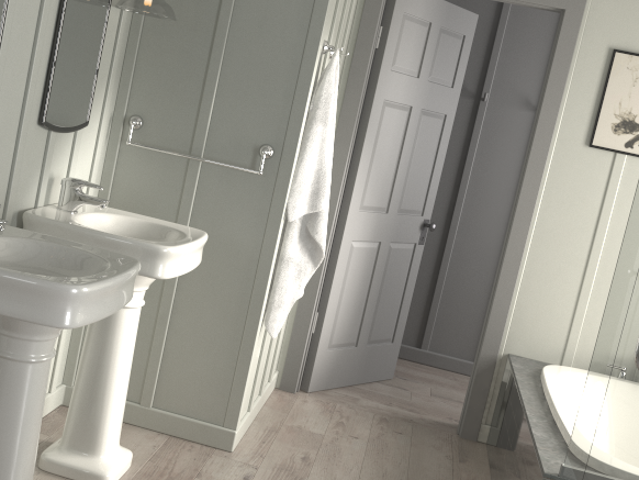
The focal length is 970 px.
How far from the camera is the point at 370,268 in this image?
5.15 meters

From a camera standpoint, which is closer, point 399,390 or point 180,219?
point 180,219

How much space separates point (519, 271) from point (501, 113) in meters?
1.53

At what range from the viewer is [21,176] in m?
3.11

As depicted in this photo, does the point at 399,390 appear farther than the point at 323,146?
Yes

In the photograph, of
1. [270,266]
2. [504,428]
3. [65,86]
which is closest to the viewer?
[65,86]

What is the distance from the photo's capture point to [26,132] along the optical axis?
3038 mm

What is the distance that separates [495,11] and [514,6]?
11cm

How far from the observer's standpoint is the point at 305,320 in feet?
16.0

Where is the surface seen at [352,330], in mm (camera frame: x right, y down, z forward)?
(174, 475, 5166)

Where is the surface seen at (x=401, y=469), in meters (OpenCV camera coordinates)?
(0.35, 0.98, 4.21)

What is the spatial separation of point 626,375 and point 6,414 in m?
1.63

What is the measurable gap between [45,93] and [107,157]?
768 millimetres

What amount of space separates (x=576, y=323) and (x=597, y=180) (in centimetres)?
69

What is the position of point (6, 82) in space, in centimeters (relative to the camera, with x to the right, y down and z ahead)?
(-94, -47, 284)

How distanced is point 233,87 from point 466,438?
2168 mm

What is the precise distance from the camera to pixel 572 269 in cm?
471

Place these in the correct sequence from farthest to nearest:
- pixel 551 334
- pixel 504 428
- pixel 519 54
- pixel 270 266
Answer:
pixel 519 54, pixel 551 334, pixel 504 428, pixel 270 266

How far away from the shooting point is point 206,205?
3852 mm

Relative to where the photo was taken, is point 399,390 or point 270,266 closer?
point 270,266

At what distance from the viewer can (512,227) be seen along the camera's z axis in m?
4.70

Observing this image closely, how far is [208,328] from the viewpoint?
12.8 feet

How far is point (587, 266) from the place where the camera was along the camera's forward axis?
4.69 m
